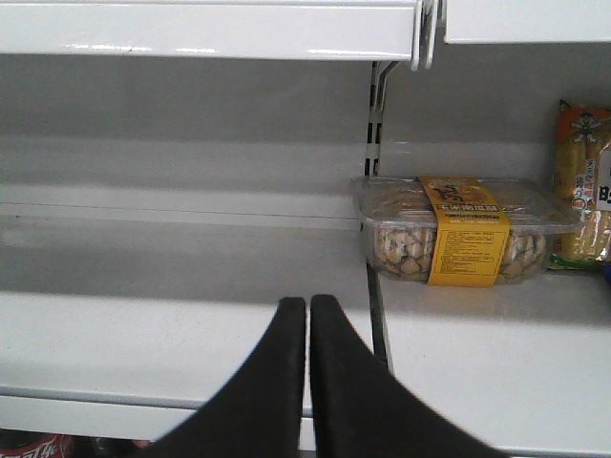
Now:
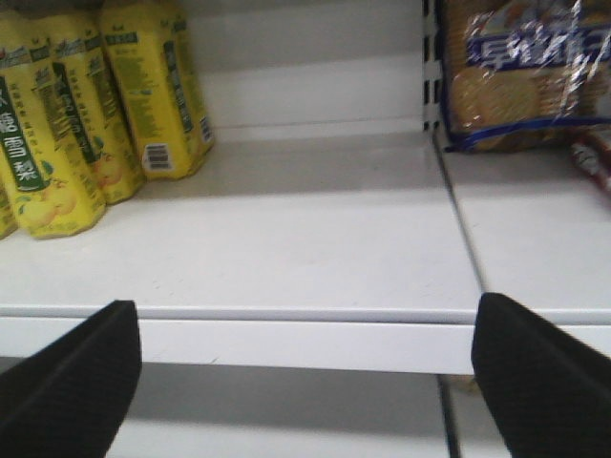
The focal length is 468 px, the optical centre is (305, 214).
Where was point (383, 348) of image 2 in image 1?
[324, 32]
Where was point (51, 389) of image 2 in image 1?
on the gripper
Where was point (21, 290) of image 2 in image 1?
out of view
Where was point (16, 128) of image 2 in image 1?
out of view
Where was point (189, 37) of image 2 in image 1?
out of view
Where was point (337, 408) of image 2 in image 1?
[266, 284]
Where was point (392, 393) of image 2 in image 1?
[324, 274]
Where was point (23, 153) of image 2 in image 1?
out of view
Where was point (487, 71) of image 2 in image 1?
out of view
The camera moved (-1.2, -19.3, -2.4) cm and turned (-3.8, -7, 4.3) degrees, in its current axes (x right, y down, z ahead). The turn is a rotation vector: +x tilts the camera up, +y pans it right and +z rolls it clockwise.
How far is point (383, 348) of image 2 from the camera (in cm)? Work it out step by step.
In image 1: (324, 32)
Lens distortion: small
Without the rotation = (324, 32) rotated by (3.8, 7, -4.3) degrees = (368, -10)
Parallax in y = -10 - 348 = -358 px
Pixels from centre = -10 - 214 = -224 px
Depth = (focal length * move down - pixels from centre * move ahead) / parallax = (468 * (-19.3) - (-224) * (-2.4)) / (-358) = (-9032.4 - 537.6) / (-358) = -9570 / (-358) = 26.7 cm
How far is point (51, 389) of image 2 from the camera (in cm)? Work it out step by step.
In image 1: it moves with the camera, so can't triangulate
Depth by eye ≈ 8.0 cm
